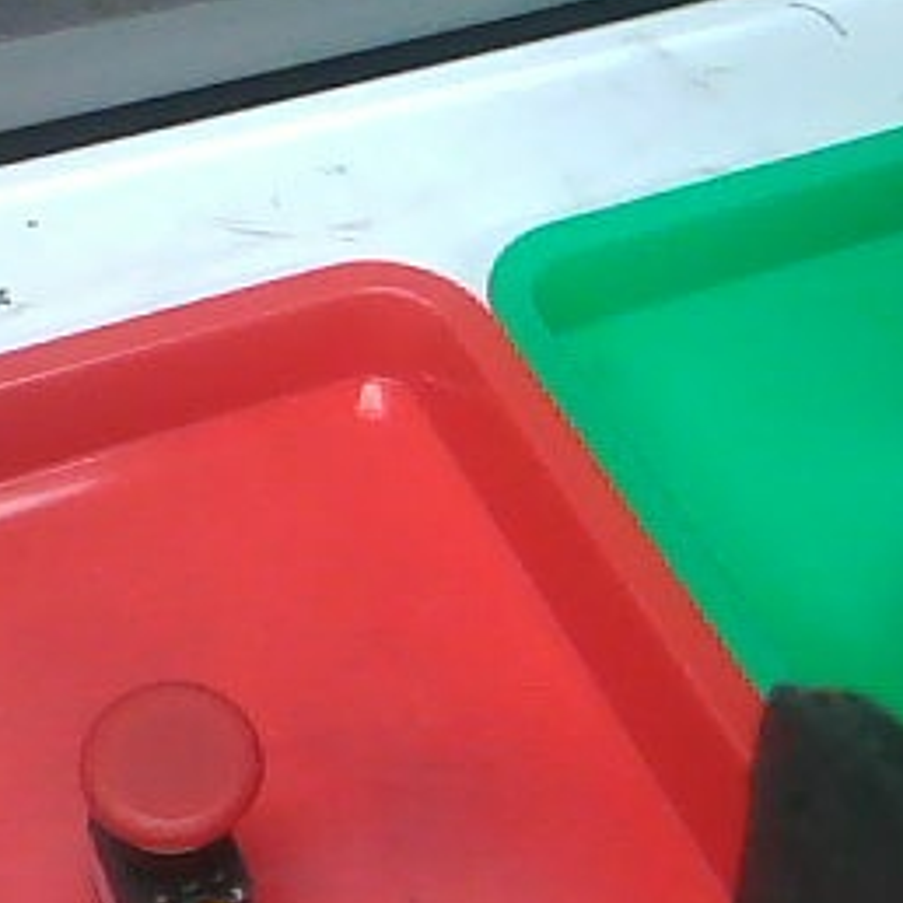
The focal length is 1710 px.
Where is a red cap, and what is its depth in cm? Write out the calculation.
Position in the image: (169, 754)
Edges: (82, 768), (260, 768)
Apparent size = 260 − 82 = 178 px
Physical size ≈ 3.7 cm
Depth = focal length × physical size / apparent size = 1710 × 3.7 / 178 = 35.5 cm
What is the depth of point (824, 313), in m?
0.569
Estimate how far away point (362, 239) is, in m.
0.579
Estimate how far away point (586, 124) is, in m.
0.628
